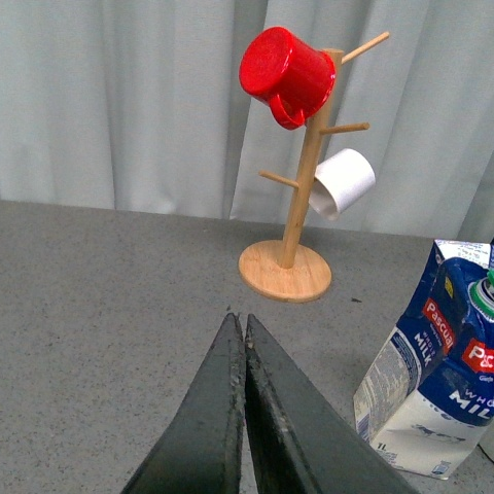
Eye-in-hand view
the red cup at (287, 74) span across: 6 cm
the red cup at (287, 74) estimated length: 9 cm
